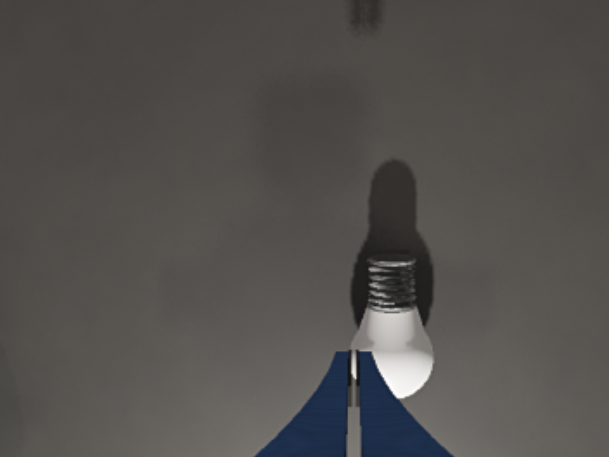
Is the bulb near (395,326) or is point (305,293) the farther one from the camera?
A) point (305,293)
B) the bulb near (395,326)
A
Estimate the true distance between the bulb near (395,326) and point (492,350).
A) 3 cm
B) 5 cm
B
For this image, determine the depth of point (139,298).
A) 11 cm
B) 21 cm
B
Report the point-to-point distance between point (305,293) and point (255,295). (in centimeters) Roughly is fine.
2 cm.
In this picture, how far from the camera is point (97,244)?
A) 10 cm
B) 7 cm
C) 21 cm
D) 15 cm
C
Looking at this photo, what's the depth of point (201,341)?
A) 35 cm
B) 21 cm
B
